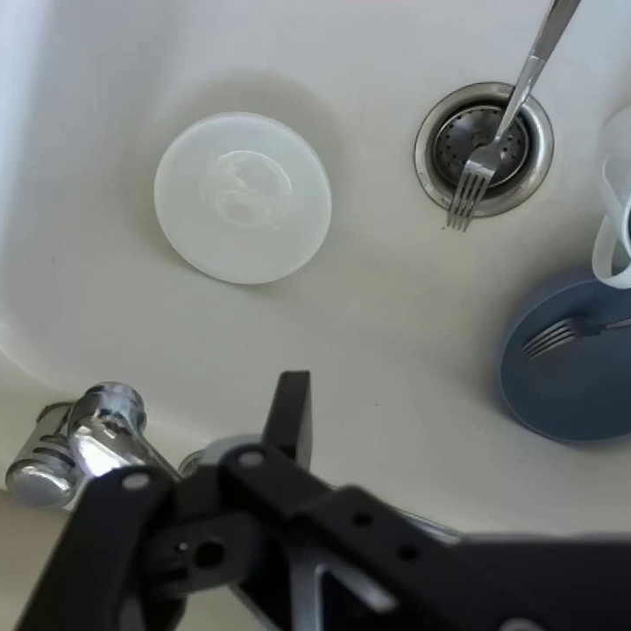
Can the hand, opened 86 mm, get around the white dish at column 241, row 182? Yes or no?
No.
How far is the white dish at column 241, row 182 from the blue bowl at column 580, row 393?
14.0 in.
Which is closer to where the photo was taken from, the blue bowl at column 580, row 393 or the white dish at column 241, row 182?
The white dish.
